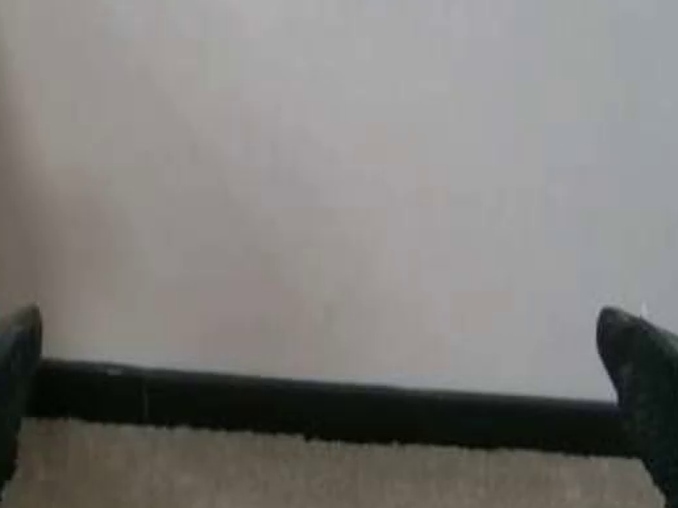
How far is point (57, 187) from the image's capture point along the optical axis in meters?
0.58

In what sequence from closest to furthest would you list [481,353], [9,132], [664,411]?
1. [664,411]
2. [9,132]
3. [481,353]

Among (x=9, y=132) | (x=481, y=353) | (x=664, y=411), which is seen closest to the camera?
(x=664, y=411)

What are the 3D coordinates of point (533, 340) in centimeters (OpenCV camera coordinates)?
(20.6, 7.1, 71.5)

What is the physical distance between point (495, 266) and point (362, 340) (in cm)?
14.7

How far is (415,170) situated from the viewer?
630 millimetres

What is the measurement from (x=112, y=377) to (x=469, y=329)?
0.38 meters

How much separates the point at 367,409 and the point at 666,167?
1.120 ft

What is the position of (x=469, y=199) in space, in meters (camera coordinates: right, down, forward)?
(0.124, -0.039, 0.648)

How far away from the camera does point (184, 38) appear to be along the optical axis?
0.56 m

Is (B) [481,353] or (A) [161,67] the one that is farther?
(B) [481,353]

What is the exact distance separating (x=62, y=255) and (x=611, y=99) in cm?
53.5

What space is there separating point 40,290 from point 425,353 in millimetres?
407

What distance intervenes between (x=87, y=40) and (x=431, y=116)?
313mm

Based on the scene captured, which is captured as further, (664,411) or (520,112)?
(520,112)

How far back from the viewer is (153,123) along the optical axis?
576 millimetres

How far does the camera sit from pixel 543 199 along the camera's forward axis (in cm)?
65.8

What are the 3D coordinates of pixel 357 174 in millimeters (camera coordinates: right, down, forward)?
(15, -56, 624)

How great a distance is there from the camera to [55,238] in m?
0.60

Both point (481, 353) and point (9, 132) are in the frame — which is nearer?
point (9, 132)

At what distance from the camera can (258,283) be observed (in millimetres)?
649

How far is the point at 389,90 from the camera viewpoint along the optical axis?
1.966 ft

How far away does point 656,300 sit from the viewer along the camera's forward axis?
714mm
